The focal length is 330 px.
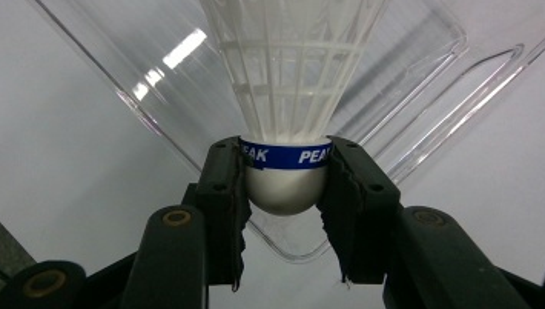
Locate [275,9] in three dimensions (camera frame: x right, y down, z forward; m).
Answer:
(0.001, -0.032, 0.074)

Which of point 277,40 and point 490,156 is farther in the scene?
point 490,156

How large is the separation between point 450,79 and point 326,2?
0.490ft

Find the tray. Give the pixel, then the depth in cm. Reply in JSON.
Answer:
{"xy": [416, 62], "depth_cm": 19.3}

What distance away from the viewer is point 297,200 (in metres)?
0.098

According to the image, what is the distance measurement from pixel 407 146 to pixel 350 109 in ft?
0.126

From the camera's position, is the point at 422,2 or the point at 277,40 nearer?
the point at 277,40

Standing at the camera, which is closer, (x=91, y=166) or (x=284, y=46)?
(x=284, y=46)

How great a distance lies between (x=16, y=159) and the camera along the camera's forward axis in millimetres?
177

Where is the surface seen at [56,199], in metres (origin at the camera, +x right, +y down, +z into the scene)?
(-0.122, 0.025, 0.179)

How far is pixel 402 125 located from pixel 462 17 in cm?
7.0

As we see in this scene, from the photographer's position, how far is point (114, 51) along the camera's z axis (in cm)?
18.0

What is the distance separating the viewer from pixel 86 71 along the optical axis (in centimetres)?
17.9

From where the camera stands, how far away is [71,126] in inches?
7.05

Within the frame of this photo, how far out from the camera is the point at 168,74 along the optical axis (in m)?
0.182

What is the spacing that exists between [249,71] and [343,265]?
0.054 m

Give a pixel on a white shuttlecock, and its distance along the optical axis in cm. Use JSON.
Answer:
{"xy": [287, 85], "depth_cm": 8.5}

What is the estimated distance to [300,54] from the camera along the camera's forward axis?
0.264 feet

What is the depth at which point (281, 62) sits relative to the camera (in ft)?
0.266
